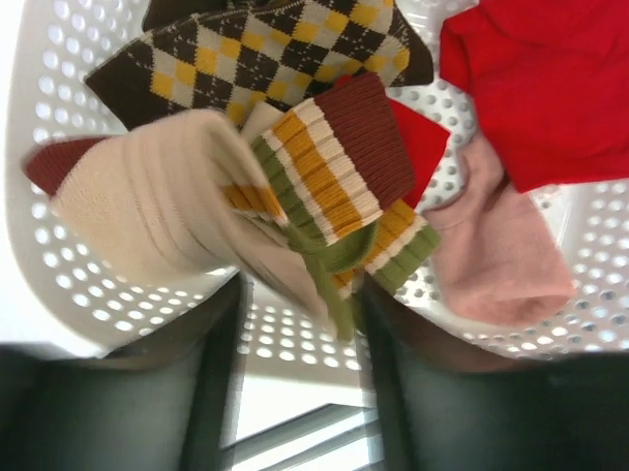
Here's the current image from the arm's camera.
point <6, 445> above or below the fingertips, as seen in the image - Below.
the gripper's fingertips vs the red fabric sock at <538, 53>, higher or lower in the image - Lower.
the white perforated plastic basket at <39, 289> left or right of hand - Left.
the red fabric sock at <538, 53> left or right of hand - Right.
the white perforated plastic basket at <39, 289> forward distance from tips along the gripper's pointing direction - 9 mm.
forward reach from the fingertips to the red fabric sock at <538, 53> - 129 mm.
